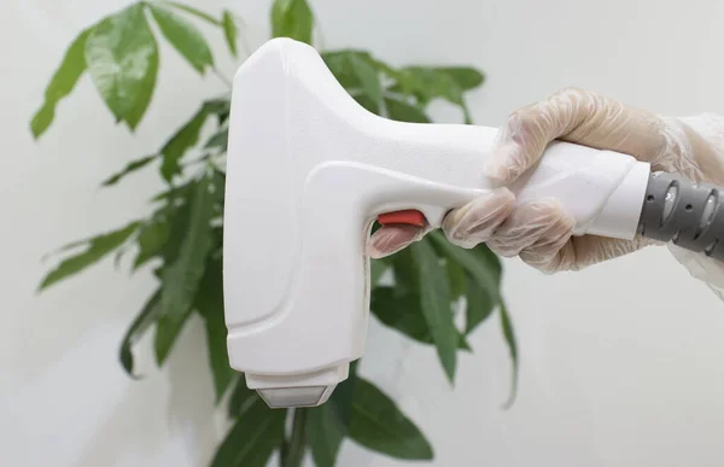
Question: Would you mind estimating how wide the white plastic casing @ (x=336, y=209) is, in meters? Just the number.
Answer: 0.18

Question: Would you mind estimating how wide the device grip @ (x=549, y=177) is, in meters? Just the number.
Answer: 0.04

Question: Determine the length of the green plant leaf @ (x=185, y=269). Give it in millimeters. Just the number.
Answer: 155

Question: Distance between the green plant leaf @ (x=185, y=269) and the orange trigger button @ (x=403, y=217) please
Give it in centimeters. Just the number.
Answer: 26

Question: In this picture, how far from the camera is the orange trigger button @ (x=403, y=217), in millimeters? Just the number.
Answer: 475

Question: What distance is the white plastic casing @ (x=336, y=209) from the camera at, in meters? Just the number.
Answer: 0.46

